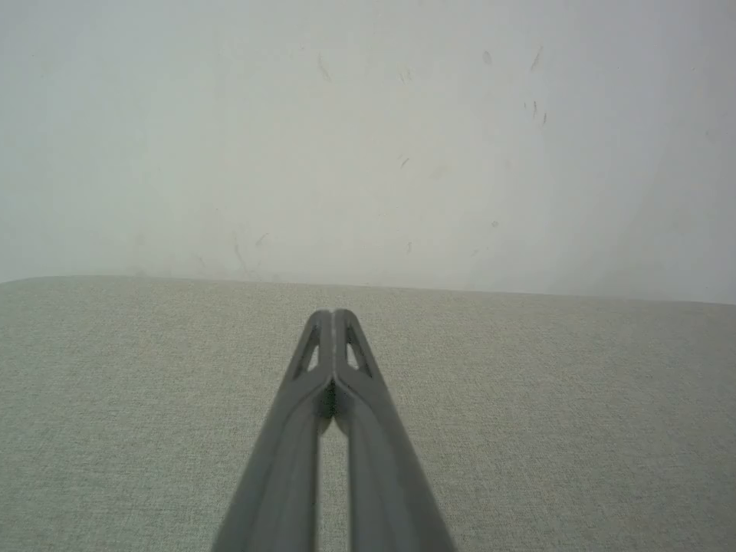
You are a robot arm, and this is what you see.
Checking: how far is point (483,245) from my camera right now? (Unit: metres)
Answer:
0.613
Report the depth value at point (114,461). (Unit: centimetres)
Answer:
22.0
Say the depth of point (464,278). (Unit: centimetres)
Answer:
64.2
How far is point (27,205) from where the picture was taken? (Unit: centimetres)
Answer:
50.3
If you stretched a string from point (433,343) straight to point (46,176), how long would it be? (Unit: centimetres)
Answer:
56.3
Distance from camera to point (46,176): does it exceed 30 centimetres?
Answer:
Yes
